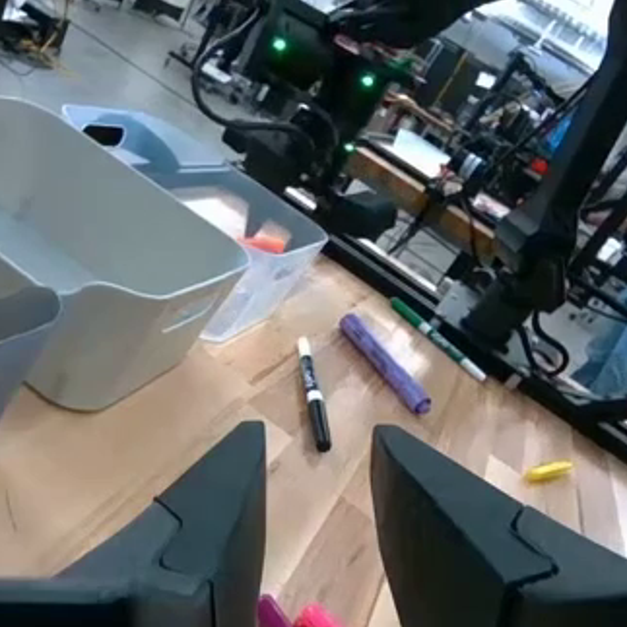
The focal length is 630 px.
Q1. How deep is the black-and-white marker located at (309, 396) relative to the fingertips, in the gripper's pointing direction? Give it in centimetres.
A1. 31.9cm

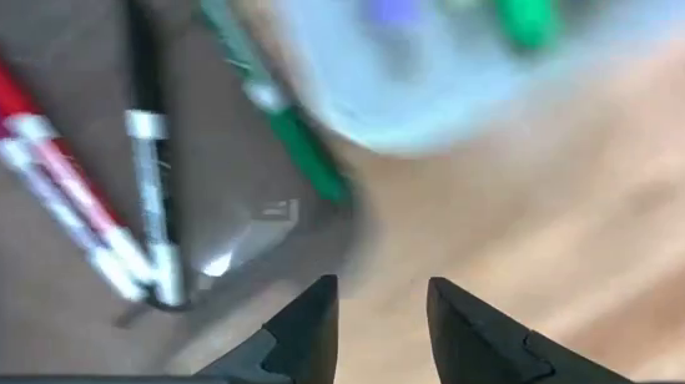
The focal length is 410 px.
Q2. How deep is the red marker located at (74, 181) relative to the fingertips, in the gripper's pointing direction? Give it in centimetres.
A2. 8.5cm

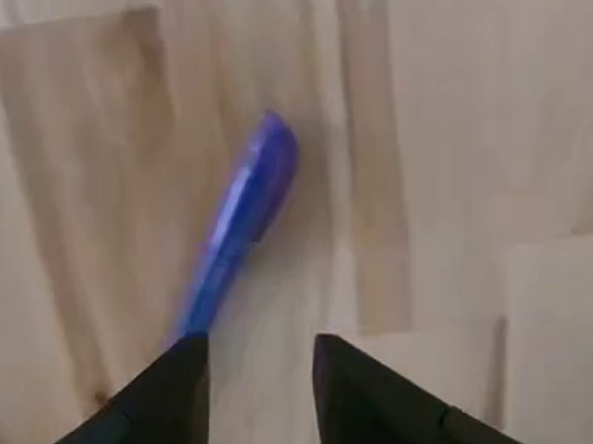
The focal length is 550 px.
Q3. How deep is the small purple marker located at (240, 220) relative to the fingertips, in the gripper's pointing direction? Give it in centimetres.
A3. 5.1cm

